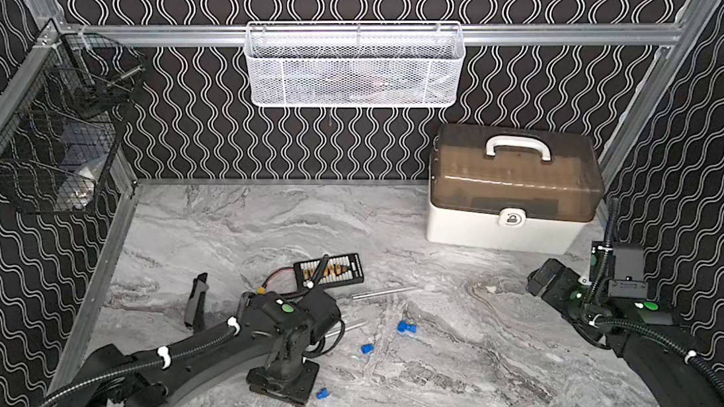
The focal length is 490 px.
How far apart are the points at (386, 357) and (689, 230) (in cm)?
62.3
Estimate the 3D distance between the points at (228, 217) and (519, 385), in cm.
72.2
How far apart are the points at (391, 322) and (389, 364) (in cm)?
9.2
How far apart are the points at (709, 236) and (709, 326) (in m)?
0.161
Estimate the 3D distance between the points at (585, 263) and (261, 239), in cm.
72.5
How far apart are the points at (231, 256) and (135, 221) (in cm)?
25.8
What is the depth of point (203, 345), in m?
0.527
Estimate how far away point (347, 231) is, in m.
1.141
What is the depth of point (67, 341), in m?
1.012
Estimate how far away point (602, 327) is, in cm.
61.4
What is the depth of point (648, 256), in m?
1.078
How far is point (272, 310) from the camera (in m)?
0.624
